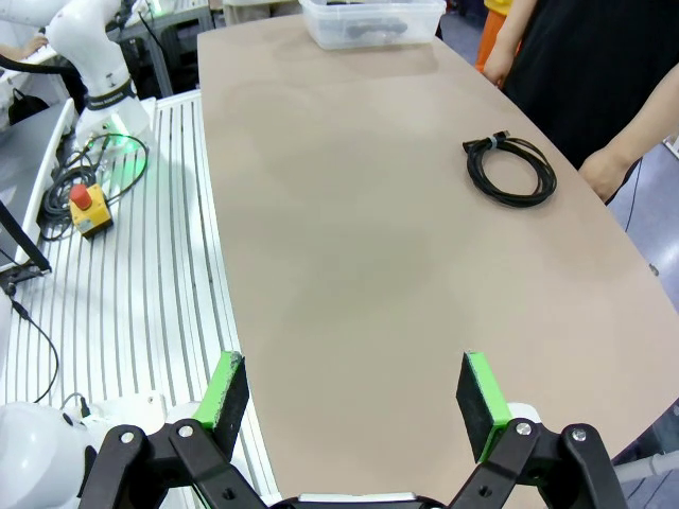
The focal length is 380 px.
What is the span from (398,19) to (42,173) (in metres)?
0.898

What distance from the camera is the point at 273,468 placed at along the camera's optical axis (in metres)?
0.329

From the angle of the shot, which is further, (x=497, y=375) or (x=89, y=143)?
(x=89, y=143)

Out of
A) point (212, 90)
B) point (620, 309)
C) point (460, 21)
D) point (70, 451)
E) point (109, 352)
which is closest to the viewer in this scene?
point (70, 451)

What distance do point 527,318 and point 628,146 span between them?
416 mm

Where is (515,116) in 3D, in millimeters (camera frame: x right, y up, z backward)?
(338, 286, -653)

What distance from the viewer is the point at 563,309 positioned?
1.394 ft

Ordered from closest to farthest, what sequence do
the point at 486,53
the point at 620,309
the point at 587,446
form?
the point at 587,446
the point at 620,309
the point at 486,53

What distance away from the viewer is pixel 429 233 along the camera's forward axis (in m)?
0.486

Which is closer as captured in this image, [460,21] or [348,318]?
[348,318]

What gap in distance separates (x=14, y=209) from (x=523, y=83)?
3.841 feet

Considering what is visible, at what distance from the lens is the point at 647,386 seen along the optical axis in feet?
1.186

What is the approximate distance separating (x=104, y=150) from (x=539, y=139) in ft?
3.088

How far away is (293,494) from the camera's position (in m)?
0.314

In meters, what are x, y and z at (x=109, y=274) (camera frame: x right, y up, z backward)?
(-0.427, -0.020, -0.616)

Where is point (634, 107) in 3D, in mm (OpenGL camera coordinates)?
(551, 292, -522)

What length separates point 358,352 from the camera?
397 millimetres

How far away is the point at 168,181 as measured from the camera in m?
0.744

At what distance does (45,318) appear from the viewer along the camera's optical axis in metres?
0.558

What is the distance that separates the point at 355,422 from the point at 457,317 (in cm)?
16.6

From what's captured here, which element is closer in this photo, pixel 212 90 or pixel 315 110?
pixel 315 110

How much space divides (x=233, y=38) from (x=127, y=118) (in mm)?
333

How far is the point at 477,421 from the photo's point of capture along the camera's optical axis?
0.109 metres
